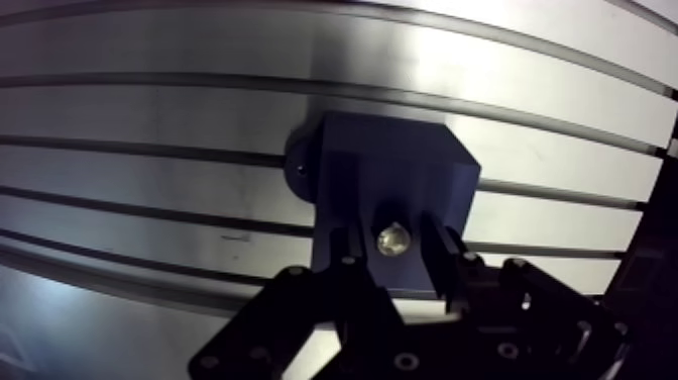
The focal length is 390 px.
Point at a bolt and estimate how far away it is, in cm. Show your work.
Pixel: (393, 241)
Opposite edges: (382, 253), (405, 229)
Apparent span = √((405 − 382)² + (253 − 229)²) = 33 px
Physical span ≈ 1.6 cm
Depth = focal length × physical span ÷ apparent span = 390 × 1.6 ÷ 33 = 18.9 cm
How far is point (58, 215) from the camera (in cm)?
27.3
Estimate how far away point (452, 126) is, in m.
0.230
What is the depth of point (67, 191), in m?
0.262
